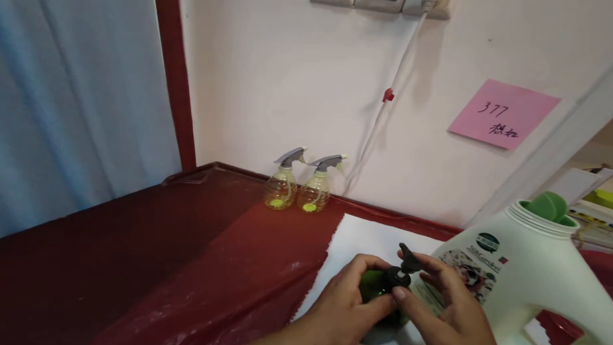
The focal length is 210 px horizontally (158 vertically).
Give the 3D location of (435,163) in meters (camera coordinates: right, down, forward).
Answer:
(0.300, -0.028, 0.443)

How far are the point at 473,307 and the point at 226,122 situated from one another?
2.164 feet

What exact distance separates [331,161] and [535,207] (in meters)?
0.34

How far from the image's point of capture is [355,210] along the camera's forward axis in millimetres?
541

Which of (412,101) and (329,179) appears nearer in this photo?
(412,101)

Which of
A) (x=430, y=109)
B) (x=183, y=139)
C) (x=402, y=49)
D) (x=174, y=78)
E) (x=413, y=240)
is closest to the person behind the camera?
(x=402, y=49)

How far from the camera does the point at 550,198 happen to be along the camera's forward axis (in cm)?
18.4

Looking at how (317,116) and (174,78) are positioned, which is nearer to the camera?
(317,116)

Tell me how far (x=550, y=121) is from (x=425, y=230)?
402 millimetres

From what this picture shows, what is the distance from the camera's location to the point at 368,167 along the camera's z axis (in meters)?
0.51

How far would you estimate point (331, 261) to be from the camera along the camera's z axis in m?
0.38

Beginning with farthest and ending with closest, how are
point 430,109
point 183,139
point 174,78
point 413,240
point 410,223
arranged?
point 183,139, point 174,78, point 410,223, point 413,240, point 430,109

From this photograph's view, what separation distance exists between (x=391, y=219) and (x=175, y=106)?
0.71 m

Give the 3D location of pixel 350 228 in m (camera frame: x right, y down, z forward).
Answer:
(0.105, 0.169, 0.477)

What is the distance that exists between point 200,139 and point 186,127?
5.5 centimetres

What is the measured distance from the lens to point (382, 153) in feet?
1.57

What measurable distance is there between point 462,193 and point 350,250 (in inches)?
12.77

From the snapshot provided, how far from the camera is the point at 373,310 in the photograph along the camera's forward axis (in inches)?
8.79

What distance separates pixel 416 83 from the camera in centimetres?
37.4

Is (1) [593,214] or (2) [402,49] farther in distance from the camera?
(1) [593,214]

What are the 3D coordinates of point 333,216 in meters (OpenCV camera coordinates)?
(0.070, 0.141, 0.517)

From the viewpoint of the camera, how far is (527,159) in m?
0.37

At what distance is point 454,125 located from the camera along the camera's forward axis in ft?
1.27
